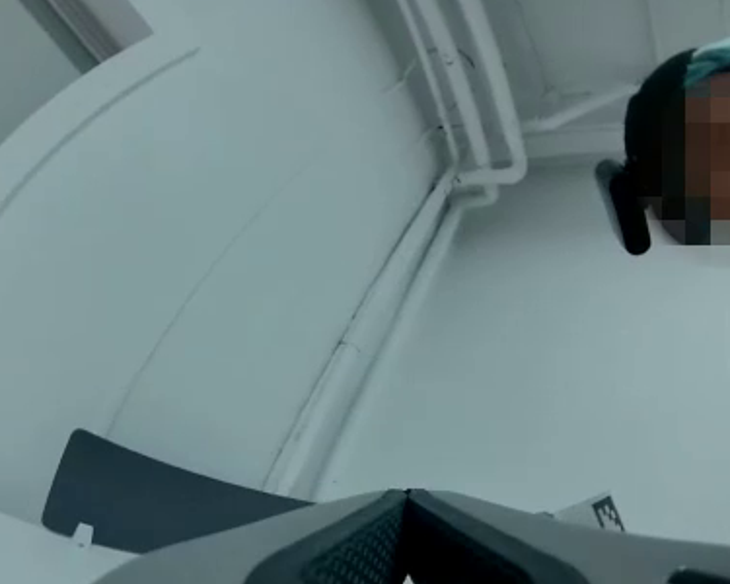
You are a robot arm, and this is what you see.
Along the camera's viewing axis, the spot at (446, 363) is 116.1 cm out.
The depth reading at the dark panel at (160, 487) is 50.1 cm.
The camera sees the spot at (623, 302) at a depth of 94.6 cm.
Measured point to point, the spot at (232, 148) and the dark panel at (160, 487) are 87.6 cm apart.
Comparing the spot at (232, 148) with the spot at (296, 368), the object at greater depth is the spot at (296, 368).
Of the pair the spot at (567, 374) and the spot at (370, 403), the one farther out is the spot at (370, 403).
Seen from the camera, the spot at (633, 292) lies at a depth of 94.9 cm.
